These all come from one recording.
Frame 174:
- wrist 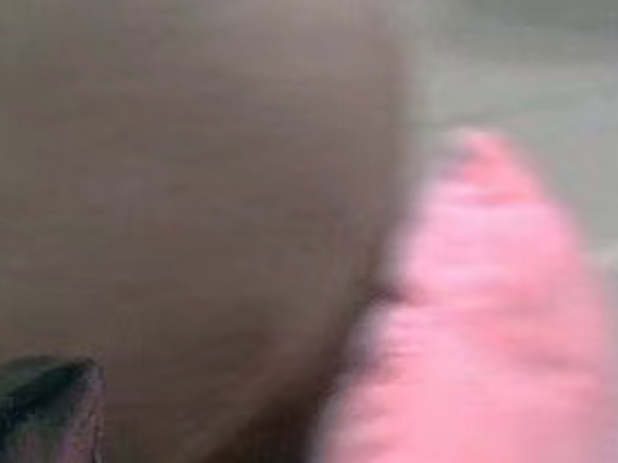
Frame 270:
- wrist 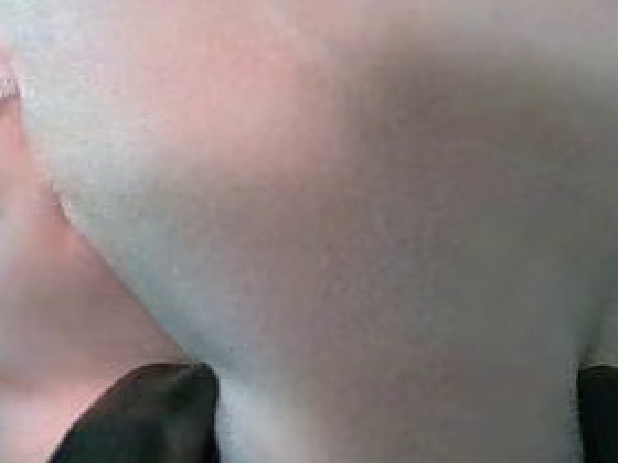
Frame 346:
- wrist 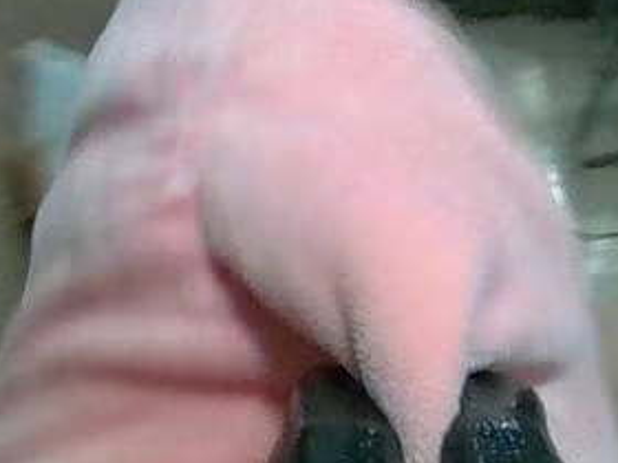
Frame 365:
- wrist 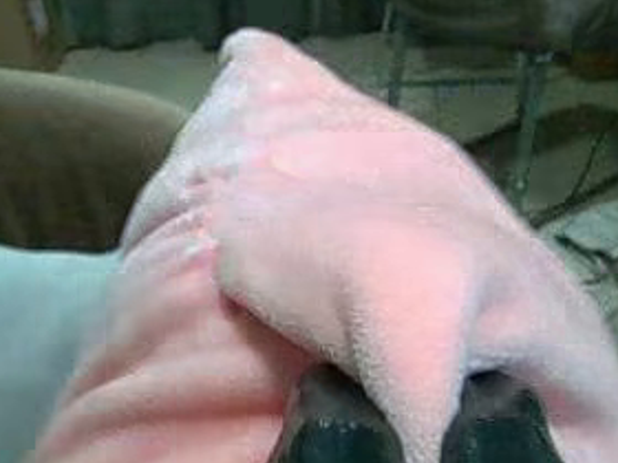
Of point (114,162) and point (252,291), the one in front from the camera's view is point (252,291).
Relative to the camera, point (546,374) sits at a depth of 0.095 meters.
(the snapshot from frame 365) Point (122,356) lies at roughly 0.139 meters from the camera.
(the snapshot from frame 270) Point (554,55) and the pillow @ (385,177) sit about 0.025 meters from each other.
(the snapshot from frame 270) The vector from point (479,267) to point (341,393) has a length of 0.019 meters.
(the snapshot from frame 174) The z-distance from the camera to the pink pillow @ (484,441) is 0.339 meters.
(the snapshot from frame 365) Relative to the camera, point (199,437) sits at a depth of 0.116 meters.
